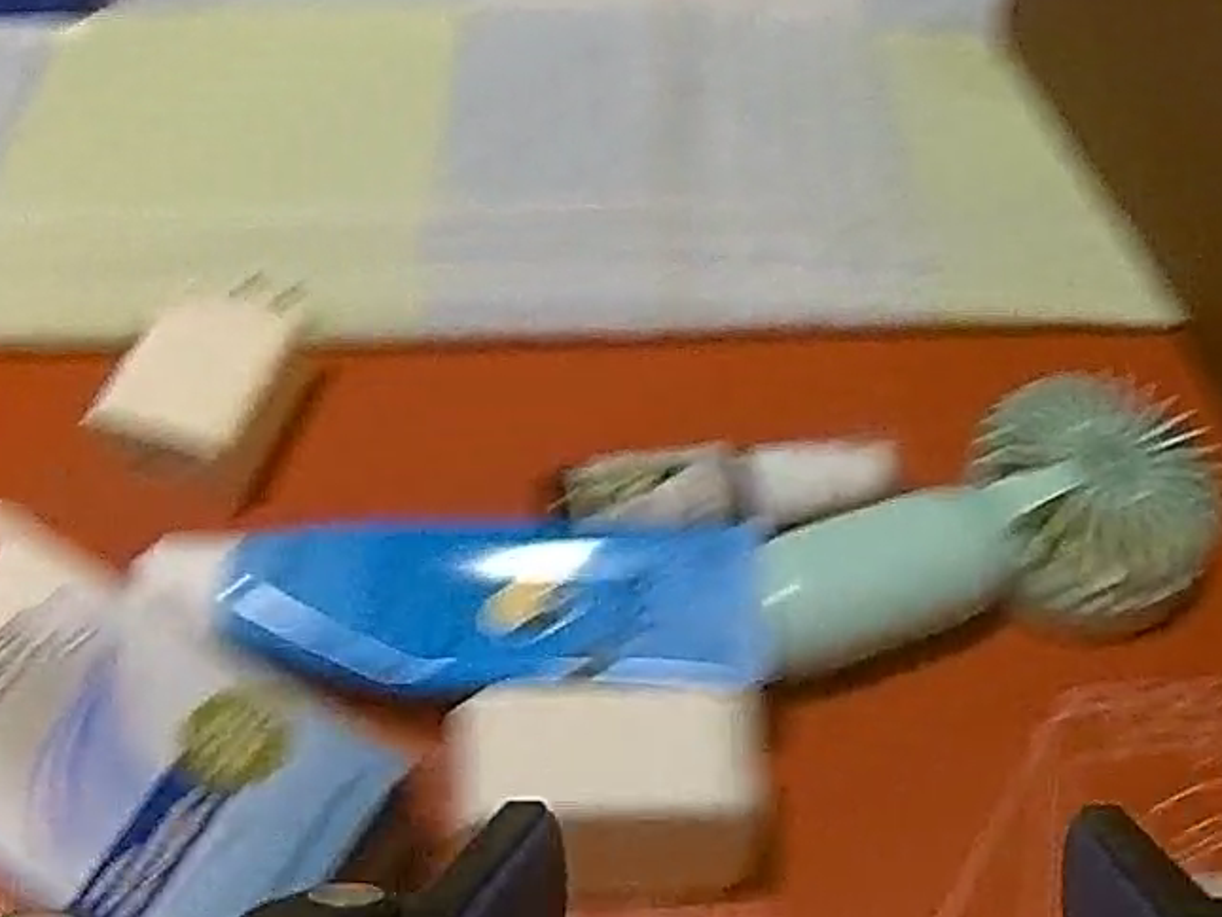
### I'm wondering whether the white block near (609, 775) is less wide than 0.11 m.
Yes.

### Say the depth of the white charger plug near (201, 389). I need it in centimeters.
About 32.1 cm.

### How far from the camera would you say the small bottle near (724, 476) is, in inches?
About 13.1 in.

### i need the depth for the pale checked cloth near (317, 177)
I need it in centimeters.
About 39.9 cm.

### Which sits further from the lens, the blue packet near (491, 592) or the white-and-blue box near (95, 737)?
The blue packet.

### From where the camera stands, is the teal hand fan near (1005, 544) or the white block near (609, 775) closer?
The white block.

